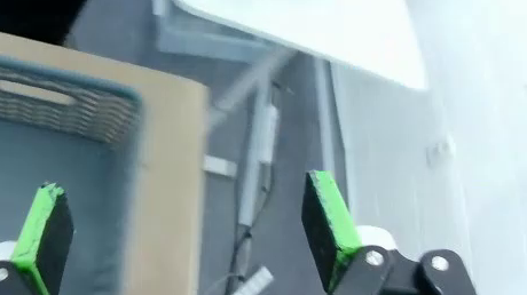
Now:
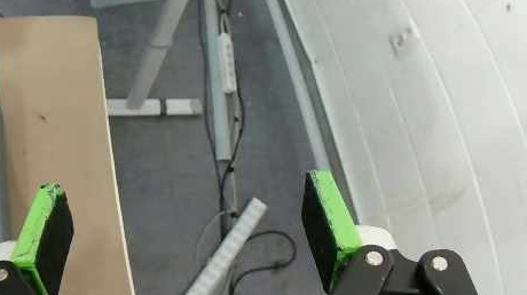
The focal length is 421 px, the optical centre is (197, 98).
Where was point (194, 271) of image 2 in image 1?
out of view
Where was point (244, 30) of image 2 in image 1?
[291, 107]
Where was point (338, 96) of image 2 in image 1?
[363, 190]
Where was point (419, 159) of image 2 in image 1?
hidden
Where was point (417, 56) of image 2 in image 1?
[448, 171]
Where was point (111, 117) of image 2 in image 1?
hidden
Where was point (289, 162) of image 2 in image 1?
[303, 241]
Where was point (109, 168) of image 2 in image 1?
[197, 226]
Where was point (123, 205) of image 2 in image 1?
hidden
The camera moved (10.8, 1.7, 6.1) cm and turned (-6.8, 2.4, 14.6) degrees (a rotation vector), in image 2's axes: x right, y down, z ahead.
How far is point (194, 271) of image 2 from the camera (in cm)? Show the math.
Match in image 1: out of view, so can't triangulate
Depth by eye ≈ 130.0 cm
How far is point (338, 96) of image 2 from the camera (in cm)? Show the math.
Match in image 1: (363, 190)
Lens distortion: too large to triangulate
Depth by eye ≈ 158.4 cm
